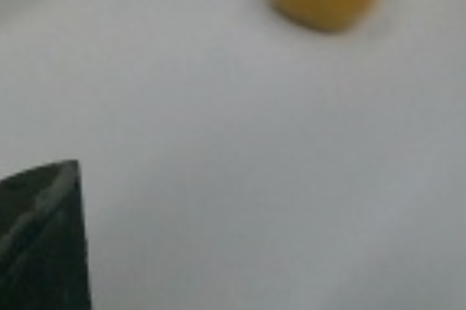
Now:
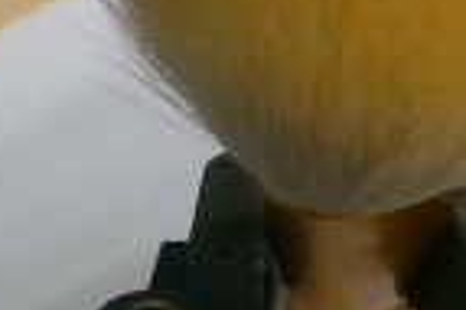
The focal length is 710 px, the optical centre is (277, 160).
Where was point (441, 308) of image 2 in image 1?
on the gripper
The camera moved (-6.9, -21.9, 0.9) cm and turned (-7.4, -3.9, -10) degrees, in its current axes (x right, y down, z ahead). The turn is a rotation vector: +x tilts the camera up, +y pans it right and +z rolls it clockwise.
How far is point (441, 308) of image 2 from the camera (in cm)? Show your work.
Match in image 1: it moves with the camera, so can't triangulate
Estimated depth ≈ 8.8 cm
